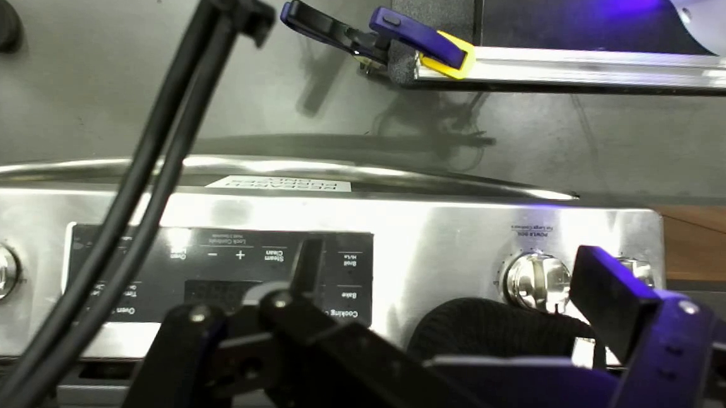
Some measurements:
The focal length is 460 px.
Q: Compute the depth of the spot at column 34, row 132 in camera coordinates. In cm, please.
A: About 119.6 centimetres from the camera.
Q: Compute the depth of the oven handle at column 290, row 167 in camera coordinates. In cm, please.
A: About 49.0 centimetres from the camera.
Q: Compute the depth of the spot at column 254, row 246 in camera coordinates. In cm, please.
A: About 38.3 centimetres from the camera.
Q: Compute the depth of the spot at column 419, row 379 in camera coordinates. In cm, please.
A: About 8.0 centimetres from the camera.
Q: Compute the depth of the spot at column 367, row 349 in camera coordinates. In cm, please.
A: About 9.0 centimetres from the camera.
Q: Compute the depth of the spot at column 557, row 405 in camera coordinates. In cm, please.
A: About 8.4 centimetres from the camera.
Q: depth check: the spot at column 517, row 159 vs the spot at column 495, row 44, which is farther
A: I'd go with the spot at column 517, row 159.
